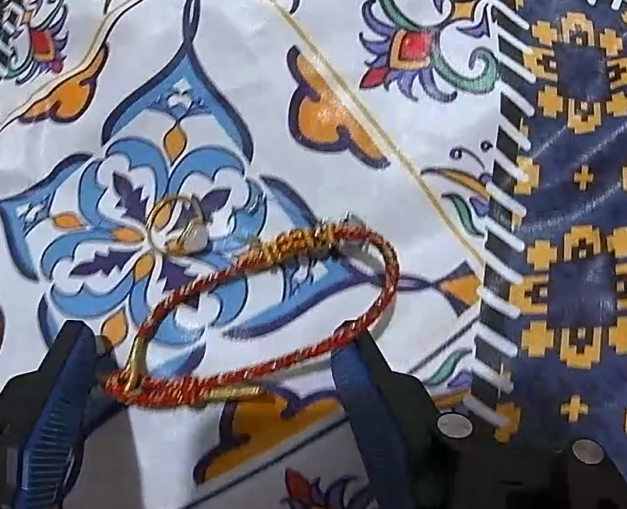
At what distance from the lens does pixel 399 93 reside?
135 mm

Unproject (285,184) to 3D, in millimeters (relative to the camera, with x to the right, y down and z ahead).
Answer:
(-8, -20, 136)

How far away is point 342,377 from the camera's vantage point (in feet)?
0.365

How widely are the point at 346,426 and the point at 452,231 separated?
2.35 inches

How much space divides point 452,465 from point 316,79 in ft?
0.355

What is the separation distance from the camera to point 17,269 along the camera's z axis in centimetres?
12.7

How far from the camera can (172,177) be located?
0.139 meters

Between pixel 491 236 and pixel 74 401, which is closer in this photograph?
pixel 74 401

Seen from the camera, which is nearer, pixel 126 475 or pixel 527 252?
pixel 126 475

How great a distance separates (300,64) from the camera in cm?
13.5

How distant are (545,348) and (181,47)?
0.447 ft

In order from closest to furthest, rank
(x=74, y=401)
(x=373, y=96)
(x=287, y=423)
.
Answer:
1. (x=74, y=401)
2. (x=287, y=423)
3. (x=373, y=96)

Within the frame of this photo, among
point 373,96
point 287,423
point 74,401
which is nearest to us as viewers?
point 74,401

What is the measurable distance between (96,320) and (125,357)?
14 millimetres

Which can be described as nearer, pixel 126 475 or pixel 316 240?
pixel 126 475

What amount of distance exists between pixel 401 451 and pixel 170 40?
13.0cm

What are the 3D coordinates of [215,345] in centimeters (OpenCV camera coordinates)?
(-2.5, 2.4, 12.2)

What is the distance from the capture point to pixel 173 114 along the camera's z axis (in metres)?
0.138

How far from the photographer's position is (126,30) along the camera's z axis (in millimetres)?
138

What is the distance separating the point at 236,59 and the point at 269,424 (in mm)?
103

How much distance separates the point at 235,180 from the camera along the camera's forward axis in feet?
0.452

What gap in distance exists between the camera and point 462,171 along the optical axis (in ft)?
0.436

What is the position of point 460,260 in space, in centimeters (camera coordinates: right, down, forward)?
(4.1, 0.2, 13.0)
